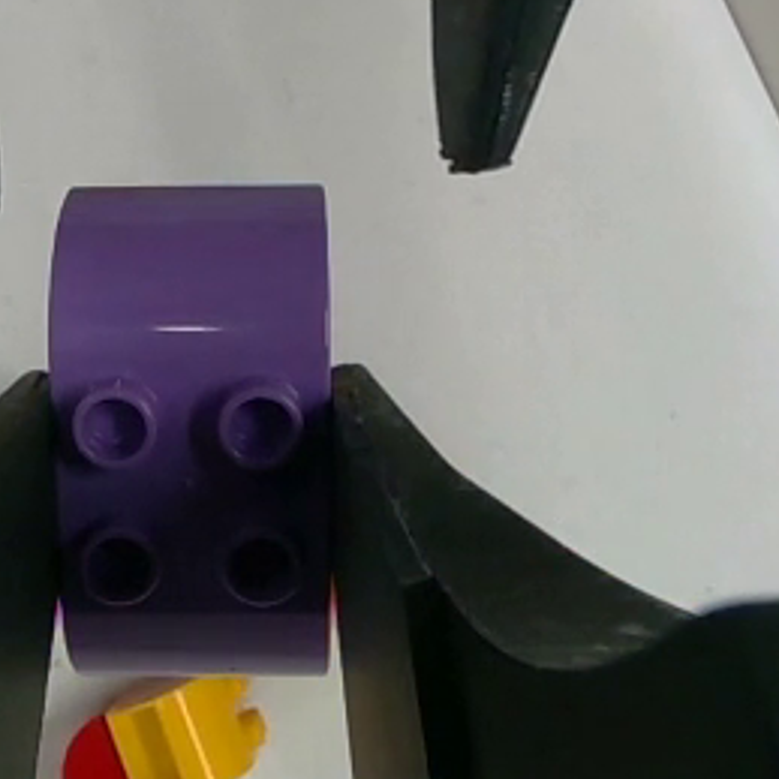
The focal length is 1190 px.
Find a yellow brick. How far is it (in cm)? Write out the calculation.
Position in the image: (190, 744)
Opposite edges: (123, 766), (258, 716)
Apparent size = sqrt((258 - 123)**2 + (766 - 716)**2) = 144 px
Physical size ~ 4.5 cm
Distance from the camera = focal length * physical size / apparent size = 1190 * 4.5 / 144 = 37.2 cm
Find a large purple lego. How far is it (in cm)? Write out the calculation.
Position in the image: (190, 293)
Opposite edges: (189, 190), (189, 672)
Apparent size = 672 - 190 = 482 px
Physical size ~ 5.9 cm
Distance from the camera = focal length * physical size / apparent size = 1190 * 5.9 / 482 = 14.6 cm
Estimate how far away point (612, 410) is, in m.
0.52
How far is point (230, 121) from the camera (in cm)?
50.2
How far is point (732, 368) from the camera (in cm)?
54.8
